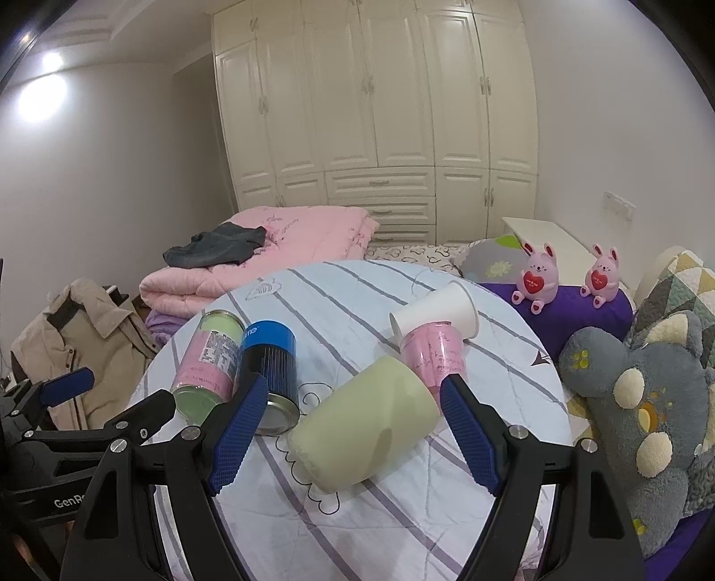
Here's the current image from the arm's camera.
What is the distance between the camera and the round striped tabotop at column 358, row 304? Tell me briefly.
Its depth is about 16.4 inches.
quick check: the white paper cup at column 436, row 313 or the folded pink quilt at column 286, row 242 closer to cam? Tell me briefly.
The closer one is the white paper cup.
Which is the more faraway one, the pale green cup at column 364, row 423 or the pink-label can at column 208, row 362? Tell me briefly.
The pink-label can, by depth.
From where this photo was taken, how far away is the pink cup at column 434, row 353? Tell me briefly.
Close to 9.2 inches.
farther from camera: point column 333, row 145 or point column 372, row 427? Tell me briefly.
Point column 333, row 145 is further away.
What's the depth to point column 284, row 191? Tell me briefly.
Looks like 79.7 inches.
Find the distance between the pink cup at column 434, row 353 and point column 400, row 203. Tell me briefly.
They're about 74.1 inches apart.
Point column 400, row 203 — depth? Tell me briefly.
Roughly 75.3 inches from the viewpoint.
